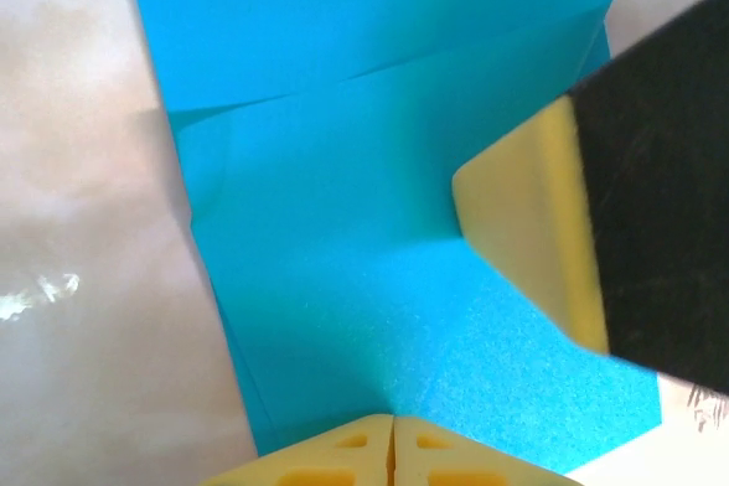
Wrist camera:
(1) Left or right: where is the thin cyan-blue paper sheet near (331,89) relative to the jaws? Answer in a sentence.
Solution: The thin cyan-blue paper sheet near (331,89) is positioned to the gripper's left.
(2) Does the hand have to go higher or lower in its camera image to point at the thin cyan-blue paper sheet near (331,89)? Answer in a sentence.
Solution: In the camera picture, the jaws need to travel toward the thin cyan-blue paper sheet near (331,89) by going up.
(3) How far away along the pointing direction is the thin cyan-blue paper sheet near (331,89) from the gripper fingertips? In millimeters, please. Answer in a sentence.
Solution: In the pointing direction, the distance still to close between the jaws and the thin cyan-blue paper sheet near (331,89) is 21 mm.
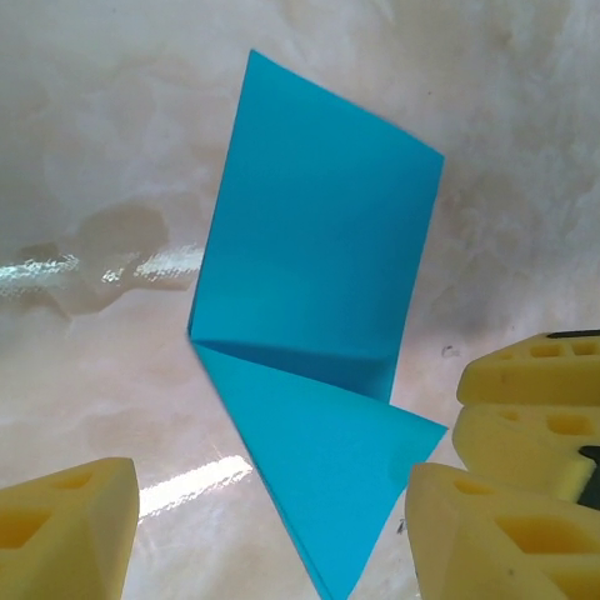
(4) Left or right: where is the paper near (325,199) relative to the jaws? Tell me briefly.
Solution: The paper near (325,199) is positioned to the gripper's right.
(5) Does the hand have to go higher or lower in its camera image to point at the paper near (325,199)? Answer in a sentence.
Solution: In the camera picture, the jaws need to travel toward the paper near (325,199) by going up.
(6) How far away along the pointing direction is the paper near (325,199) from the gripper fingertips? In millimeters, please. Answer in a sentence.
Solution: In the pointing direction, the distance still to close between the jaws and the paper near (325,199) is 107 mm.
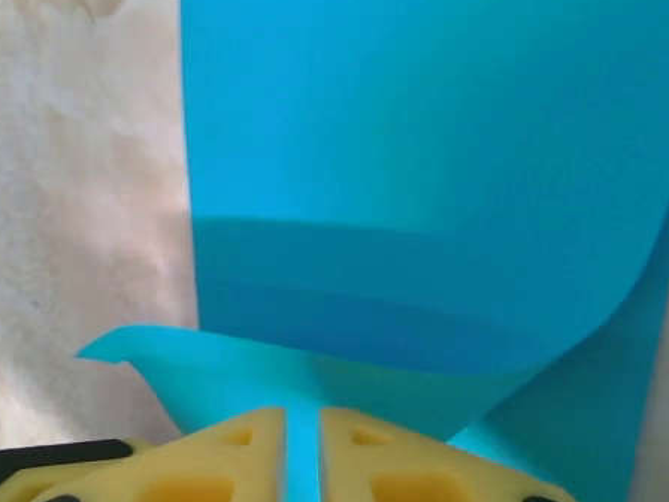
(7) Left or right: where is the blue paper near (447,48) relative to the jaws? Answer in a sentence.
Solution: The blue paper near (447,48) is positioned to the gripper's right.
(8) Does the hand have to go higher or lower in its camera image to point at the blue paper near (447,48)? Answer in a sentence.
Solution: In the camera picture, the jaws need to travel toward the blue paper near (447,48) by going up.
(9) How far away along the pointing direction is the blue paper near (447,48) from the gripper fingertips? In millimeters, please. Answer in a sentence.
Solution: In the pointing direction, the distance still to close between the jaws and the blue paper near (447,48) is 24 mm.
